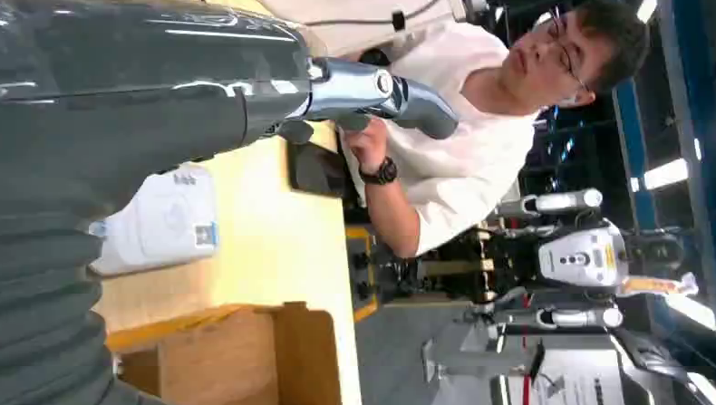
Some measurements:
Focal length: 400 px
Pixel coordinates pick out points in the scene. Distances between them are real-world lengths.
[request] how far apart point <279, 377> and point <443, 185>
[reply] 50.3 cm
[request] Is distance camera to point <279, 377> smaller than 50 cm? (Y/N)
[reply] Y
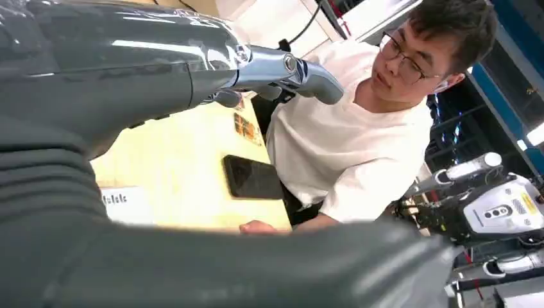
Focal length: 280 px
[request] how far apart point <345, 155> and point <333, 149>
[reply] 4.3 cm
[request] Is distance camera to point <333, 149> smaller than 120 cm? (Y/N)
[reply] Y
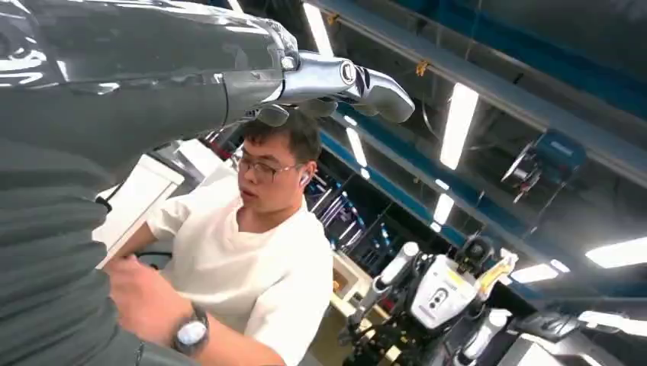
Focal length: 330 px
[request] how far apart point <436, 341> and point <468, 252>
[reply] 53.6 cm
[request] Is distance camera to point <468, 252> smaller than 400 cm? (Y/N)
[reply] Y
